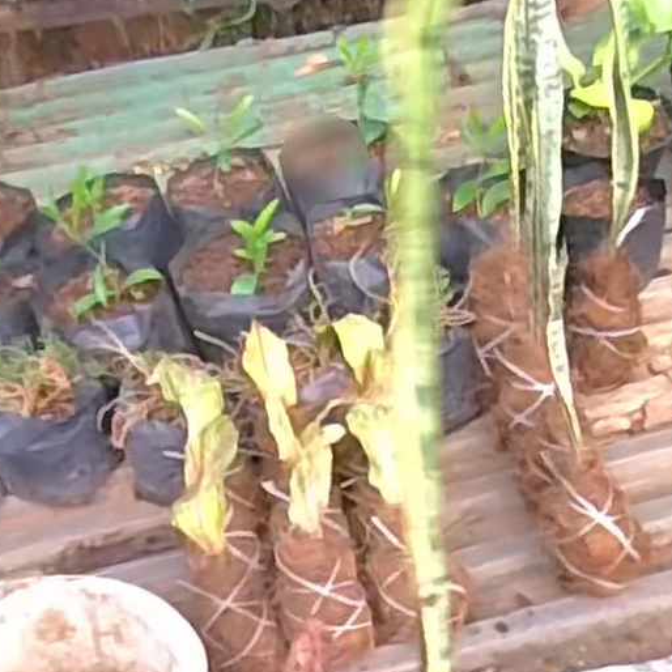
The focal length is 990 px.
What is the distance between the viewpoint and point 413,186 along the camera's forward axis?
0.429 m

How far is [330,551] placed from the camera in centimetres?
84.0

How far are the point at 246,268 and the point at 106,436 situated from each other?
236mm

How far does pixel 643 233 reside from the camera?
3.410 feet

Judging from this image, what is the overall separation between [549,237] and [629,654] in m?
0.365

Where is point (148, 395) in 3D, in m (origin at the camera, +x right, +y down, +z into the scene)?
(-0.190, 0.061, 1.024)

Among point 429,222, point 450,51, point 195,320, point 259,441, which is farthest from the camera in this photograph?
point 450,51

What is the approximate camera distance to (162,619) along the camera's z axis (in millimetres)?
727

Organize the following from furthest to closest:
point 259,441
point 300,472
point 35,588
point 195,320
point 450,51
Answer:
point 450,51, point 195,320, point 259,441, point 300,472, point 35,588

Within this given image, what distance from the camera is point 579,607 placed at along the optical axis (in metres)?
0.846

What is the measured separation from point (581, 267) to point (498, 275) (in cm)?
8.6

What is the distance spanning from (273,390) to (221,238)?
275mm

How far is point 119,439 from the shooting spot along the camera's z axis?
98.1 cm

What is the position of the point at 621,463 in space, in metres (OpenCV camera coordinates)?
(0.291, 0.130, 0.986)

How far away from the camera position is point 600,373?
3.300 ft

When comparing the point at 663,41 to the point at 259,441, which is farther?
the point at 663,41

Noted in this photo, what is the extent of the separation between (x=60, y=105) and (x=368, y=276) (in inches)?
36.61

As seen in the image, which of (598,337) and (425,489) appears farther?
(598,337)

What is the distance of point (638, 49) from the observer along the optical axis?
1194mm

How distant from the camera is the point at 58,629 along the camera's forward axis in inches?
30.30

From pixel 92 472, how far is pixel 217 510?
0.793 feet

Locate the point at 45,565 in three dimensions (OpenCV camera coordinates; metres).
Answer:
(-0.289, 0.229, 1.006)

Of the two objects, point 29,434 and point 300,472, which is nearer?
point 300,472
